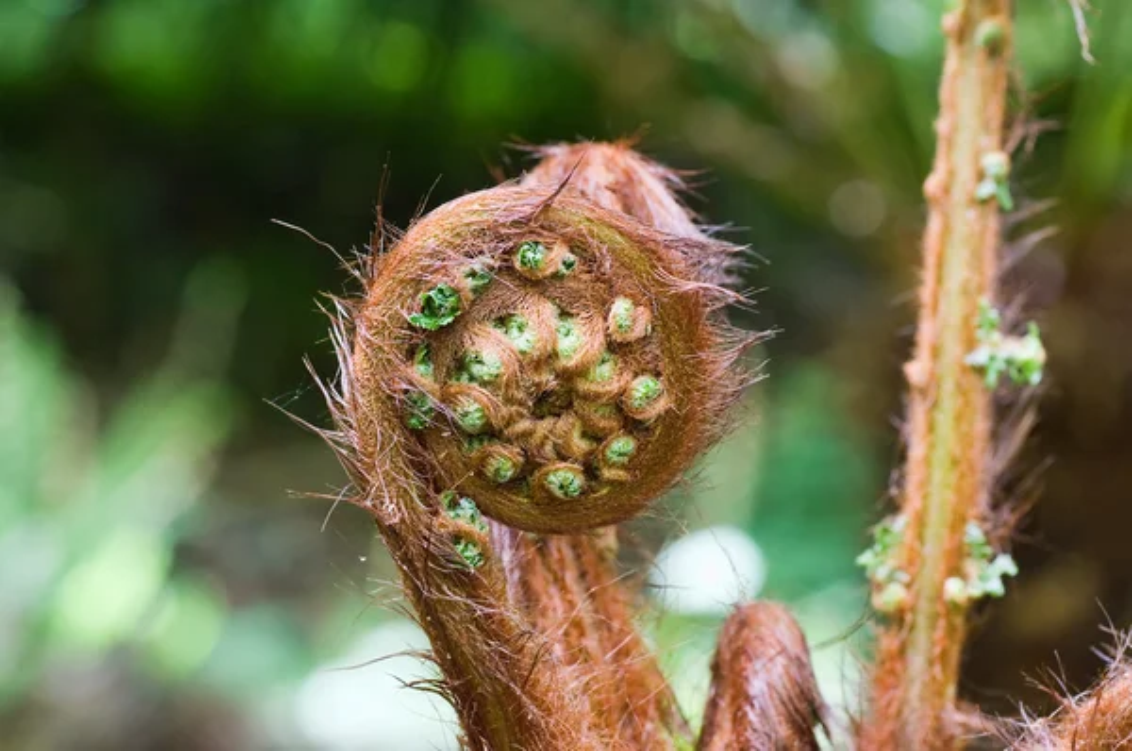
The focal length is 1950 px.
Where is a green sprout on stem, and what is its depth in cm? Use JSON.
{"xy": [887, 565], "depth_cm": 36.7}
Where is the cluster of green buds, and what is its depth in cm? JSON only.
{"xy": [548, 374], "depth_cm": 30.1}
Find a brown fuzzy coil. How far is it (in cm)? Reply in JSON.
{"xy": [549, 355], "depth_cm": 30.1}
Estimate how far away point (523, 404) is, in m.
0.300
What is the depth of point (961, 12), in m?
0.375
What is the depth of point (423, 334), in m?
0.298
